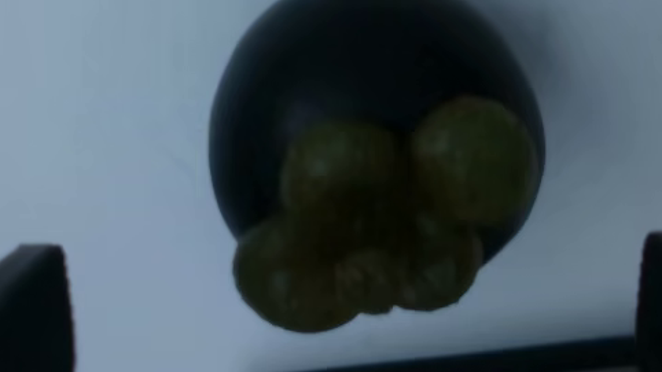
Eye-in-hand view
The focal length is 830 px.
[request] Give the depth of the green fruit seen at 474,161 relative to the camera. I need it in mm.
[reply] 125 millimeters.
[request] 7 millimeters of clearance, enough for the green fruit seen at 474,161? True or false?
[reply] False.
